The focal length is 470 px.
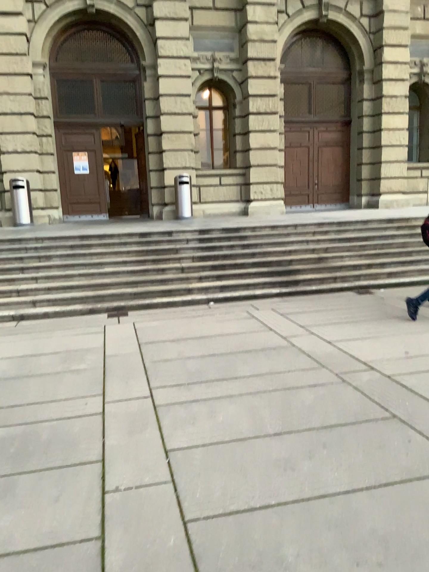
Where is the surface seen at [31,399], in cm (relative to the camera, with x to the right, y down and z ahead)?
(-153, 101, 397)

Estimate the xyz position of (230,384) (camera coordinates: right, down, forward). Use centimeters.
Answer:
(14, 91, 411)

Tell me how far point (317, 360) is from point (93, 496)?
105 inches

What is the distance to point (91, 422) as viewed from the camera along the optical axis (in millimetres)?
3492

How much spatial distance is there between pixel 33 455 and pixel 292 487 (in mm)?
1658

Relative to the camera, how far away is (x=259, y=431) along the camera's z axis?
3.26 metres

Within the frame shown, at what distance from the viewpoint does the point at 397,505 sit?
95.5 inches

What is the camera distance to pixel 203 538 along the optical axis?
2.23 m

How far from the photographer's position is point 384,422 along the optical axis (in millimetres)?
3314

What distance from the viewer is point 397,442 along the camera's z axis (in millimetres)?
3039

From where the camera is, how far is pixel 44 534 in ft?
7.58

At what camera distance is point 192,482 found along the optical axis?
106 inches

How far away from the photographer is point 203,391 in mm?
3984

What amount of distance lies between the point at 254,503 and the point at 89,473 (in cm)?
101

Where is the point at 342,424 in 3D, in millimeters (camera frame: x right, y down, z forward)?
(892, 1007, 3297)
